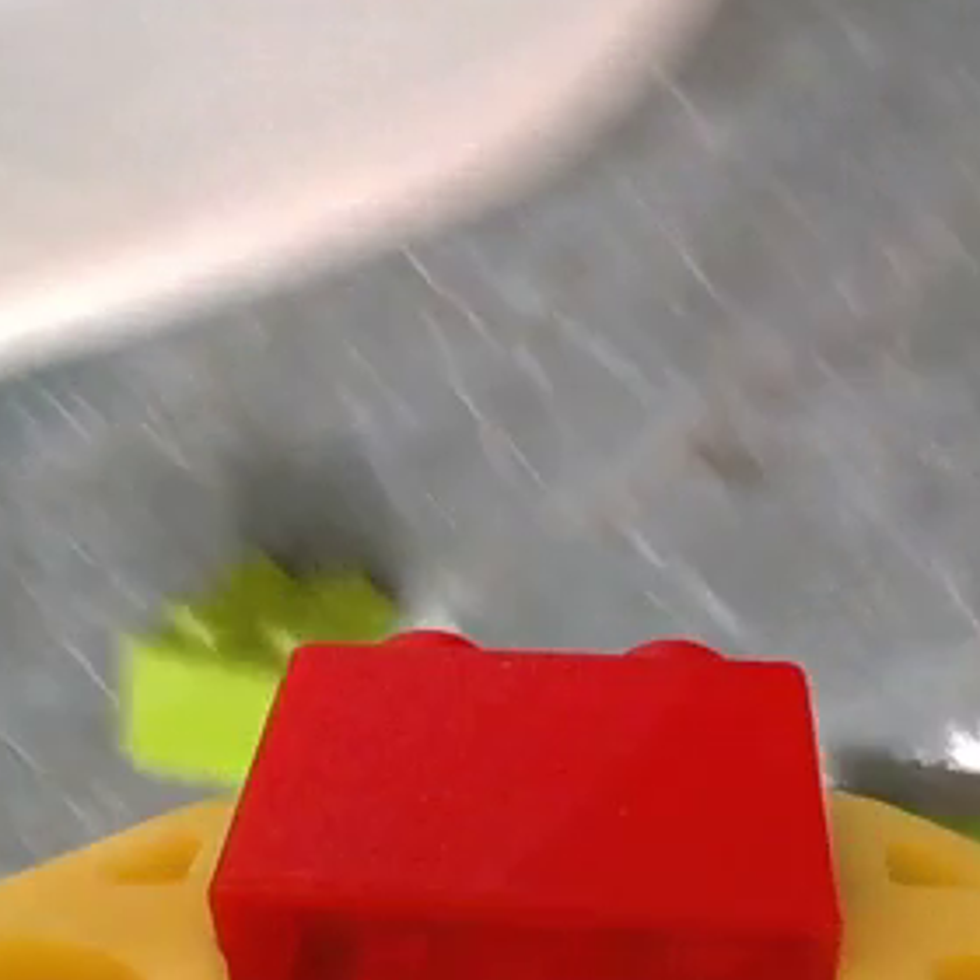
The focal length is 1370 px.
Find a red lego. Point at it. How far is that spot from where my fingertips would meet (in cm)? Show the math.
Where the fingertips would meet: pixel (558, 870), depth ≈ 9.3 cm
Red lego: pixel (526, 880), depth ≈ 6.4 cm
Forward = object depth - fingertip depth = 6.4 - 9.3 = -2.9 cm
Right of the fingertips ≈ -0.2 cm
Down from the fingertips ≈ -1.0 cm
Distance = √(forward² + right² + down²) = √((-2.9)² + (-0.2)² + (-1.0)²) = 3.1 cm
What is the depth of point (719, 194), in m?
0.19
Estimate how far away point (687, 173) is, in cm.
19.2
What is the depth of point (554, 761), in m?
0.07
